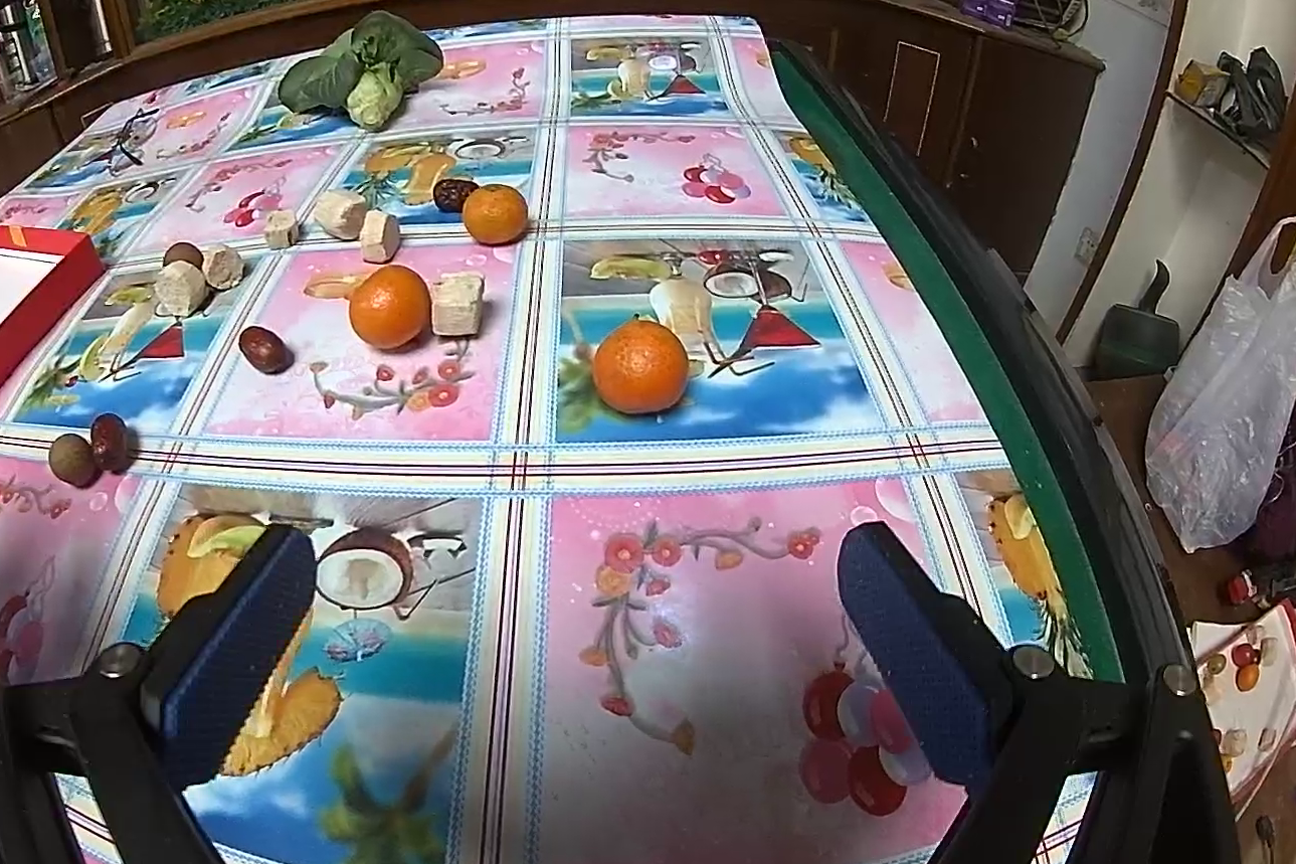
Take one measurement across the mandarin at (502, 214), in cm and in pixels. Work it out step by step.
True span ~ 3.2 cm
Edges: (461, 214), (528, 214)
Span in pixels = 528 - 461 = 67 px
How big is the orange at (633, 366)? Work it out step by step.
True span ~ 3.2 cm
Edges: (592, 366), (688, 366)
Span in pixels = 688 - 592 = 96 px
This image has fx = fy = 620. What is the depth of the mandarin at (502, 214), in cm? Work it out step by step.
Depth = focal length * true span / span in pixels = 620 * 3.2 / 67 = 29.6 cm
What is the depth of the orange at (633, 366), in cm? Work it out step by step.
Depth = focal length * true span / span in pixels = 620 * 3.2 / 96 = 20.7 cm
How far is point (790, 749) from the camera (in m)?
0.13
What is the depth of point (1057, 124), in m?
1.02
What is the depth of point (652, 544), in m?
0.18
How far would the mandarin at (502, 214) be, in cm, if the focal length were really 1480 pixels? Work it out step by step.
Depth = focal length * true span / span in pixels = 1480 * 3.2 / 67 = 70.7 cm
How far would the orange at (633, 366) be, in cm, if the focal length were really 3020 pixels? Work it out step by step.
Depth = focal length * true span / span in pixels = 3020 * 3.2 / 96 = 100.7 cm
